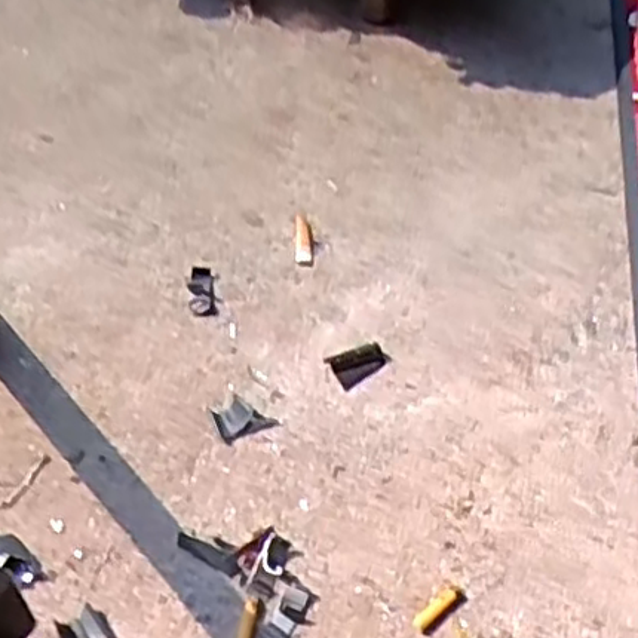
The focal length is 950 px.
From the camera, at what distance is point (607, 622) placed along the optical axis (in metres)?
0.52

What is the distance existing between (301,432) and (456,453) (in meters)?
0.10

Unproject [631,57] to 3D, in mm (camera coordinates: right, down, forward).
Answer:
(259, -217, 802)

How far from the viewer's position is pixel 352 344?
0.61 metres

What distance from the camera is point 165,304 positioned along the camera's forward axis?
2.047 feet

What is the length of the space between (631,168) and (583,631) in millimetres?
372

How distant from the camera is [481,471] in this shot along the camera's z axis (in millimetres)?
574

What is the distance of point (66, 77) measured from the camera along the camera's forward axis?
732 millimetres

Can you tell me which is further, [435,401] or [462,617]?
[435,401]

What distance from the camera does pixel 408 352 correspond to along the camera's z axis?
61.7cm

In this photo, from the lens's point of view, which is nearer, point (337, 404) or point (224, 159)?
point (337, 404)

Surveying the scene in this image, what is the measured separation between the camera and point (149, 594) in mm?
516

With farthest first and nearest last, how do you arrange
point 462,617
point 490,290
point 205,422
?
point 490,290
point 205,422
point 462,617

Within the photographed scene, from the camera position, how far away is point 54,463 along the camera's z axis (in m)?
0.55

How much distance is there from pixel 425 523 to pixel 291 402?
0.362 ft

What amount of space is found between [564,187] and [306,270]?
215mm

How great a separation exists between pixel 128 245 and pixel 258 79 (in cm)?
18.1

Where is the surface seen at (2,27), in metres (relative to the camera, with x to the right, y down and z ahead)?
(-0.252, -0.231, 0.765)

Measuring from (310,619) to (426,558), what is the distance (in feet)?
0.25

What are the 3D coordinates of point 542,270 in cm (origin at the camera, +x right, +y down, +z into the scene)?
(15.5, -3.3, 66.3)

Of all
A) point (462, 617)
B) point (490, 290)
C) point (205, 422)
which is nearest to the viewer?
point (462, 617)

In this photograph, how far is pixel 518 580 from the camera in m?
0.53

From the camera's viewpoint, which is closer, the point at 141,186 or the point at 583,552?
the point at 583,552
